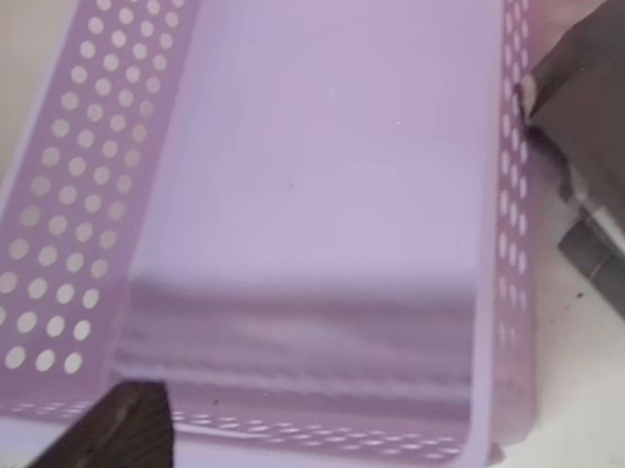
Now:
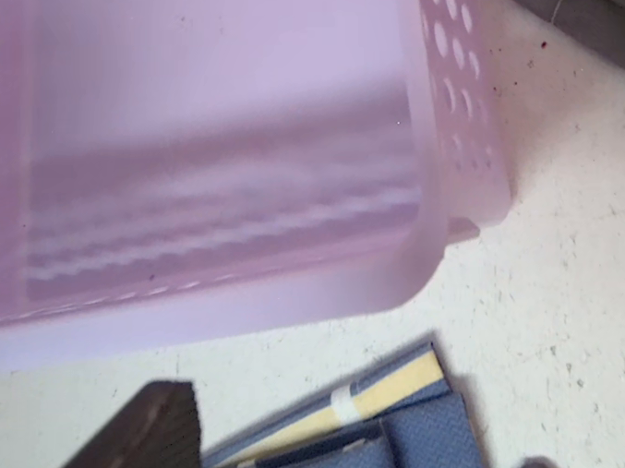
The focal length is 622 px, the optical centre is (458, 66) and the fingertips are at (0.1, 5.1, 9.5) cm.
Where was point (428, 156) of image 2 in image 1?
[482, 391]
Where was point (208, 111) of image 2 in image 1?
[293, 271]
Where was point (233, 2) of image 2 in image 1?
[331, 184]
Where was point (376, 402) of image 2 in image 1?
out of view
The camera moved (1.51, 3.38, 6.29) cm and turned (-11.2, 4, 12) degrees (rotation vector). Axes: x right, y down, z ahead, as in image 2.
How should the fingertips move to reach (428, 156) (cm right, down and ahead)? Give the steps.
Same point in image 1: (482, 391)
Lens distortion: small, but non-square pixels can throw off triangulation
Estimated depth: about 14.0 cm
Right of the camera = (x - centre x) * depth / focal length = (428 - 458) * 14.0 / 622 = -0.7 cm
Down from the camera = (y - centre y) * depth / focal length = (156 - 66) * 14.0 / 622 = 2.0 cm
From the fingertips = (right, down, depth) - fingertips = (-0.7, 2.0, 14.0) - (0.1, 5.1, 9.5) = (-0.8, -3.1, 4.5) cm
Between the fingers? no
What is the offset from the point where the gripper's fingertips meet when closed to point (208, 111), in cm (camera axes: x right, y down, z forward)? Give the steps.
Same point in image 1: (293, 271)
Lens distortion: small
Without the rotation = (293, 271) rotated by (11.2, -4, -12) degrees = (288, 179)
Parallax in x = 288 - 208 = 80 px
Pixels from centre = 288 - 458 = -170 px
Depth = (focal length * move right - pixels from centre * move ahead) / parallax = (622 * 1.51 - (-170) * 6.29) / 80 = (939.22 - (-1069.3)) / 80 = 2008.52 / 80 = 25.1 cm
Right of the camera = (x - centre x) * depth / focal length = (208 - 458) * 25.1 / 622 = -10.1 cm
Down from the camera = (y - centre y) * depth / focal length = (111 - 66) * 25.1 / 622 = 1.8 cm
From the fingertips = (right, down, depth) - fingertips = (-10.1, 1.8, 25.1) - (0.1, 5.1, 9.5) = (-10.2, -3.3, 15.6) cm
Between the fingers? no
